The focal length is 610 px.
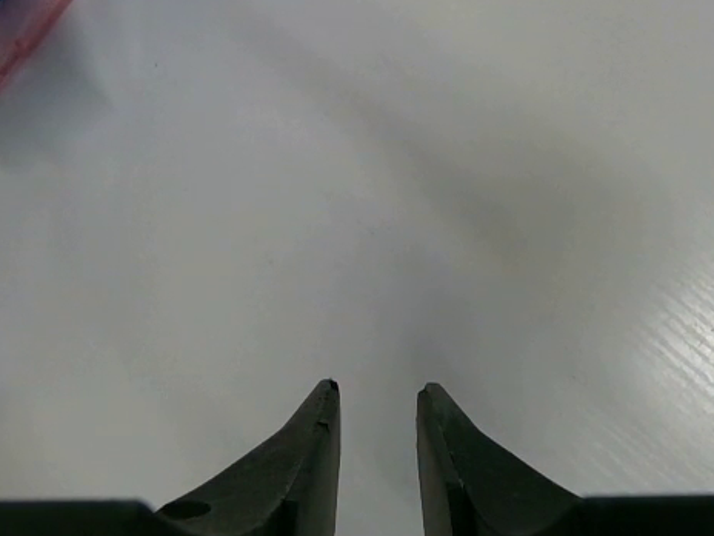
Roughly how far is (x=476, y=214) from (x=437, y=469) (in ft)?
0.487

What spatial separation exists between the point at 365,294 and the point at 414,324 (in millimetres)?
25

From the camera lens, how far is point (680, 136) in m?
0.207

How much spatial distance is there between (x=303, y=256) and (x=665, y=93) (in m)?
0.153

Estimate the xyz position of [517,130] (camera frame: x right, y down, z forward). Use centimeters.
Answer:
(6.1, -5.2, 23.0)

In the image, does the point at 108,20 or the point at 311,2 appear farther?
the point at 108,20

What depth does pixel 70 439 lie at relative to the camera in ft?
1.051

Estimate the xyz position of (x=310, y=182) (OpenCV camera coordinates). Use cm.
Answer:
(-2.0, -3.6, 26.5)

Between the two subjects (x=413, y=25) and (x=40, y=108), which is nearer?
(x=413, y=25)

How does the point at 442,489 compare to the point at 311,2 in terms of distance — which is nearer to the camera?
the point at 442,489

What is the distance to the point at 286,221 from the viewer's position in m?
0.269

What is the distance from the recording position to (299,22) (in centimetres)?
27.0

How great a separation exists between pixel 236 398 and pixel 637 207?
0.188 m

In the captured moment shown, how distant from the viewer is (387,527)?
0.246 metres

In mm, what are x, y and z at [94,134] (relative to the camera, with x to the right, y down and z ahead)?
(-132, -67, 316)

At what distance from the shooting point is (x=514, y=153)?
0.230m

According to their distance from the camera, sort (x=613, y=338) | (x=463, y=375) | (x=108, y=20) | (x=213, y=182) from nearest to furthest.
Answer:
1. (x=613, y=338)
2. (x=463, y=375)
3. (x=213, y=182)
4. (x=108, y=20)

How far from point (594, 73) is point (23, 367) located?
317 mm

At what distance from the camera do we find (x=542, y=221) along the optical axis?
0.225 metres

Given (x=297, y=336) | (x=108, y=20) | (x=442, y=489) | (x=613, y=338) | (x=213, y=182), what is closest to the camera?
(x=442, y=489)

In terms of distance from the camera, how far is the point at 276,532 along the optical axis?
6.6cm

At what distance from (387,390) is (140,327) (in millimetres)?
132

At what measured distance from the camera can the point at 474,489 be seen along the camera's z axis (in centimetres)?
8.0
